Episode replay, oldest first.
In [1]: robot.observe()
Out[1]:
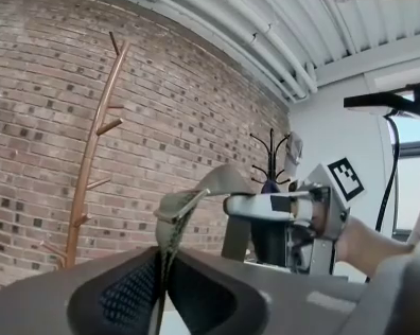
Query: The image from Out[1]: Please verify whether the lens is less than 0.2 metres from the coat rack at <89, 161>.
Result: no
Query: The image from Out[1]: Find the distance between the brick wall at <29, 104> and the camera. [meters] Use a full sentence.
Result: The z-distance from the camera to the brick wall at <29, 104> is 0.422 metres.
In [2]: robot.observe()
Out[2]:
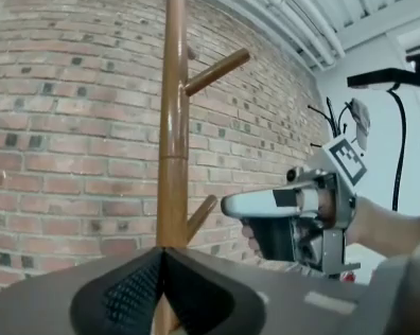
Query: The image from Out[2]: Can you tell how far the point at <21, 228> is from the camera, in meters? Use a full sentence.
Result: The distance between the camera and the point at <21, 228> comes out to 0.219 metres.
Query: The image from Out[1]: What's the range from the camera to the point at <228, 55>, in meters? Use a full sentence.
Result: The depth of the point at <228, 55> is 1.426 metres.
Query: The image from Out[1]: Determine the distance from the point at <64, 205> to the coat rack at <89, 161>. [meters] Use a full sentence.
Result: Measured in 3D, the distance from the point at <64, 205> to the coat rack at <89, 161> is 0.406 metres.
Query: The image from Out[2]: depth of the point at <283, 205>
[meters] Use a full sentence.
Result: The range from the camera to the point at <283, 205> is 0.168 metres.
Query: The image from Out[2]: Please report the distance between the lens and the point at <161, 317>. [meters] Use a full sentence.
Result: From where the picture was taken, the point at <161, 317> is about 0.135 metres away.
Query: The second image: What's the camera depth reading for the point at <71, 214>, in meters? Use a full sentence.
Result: The point at <71, 214> has a depth from the camera of 0.316 metres.
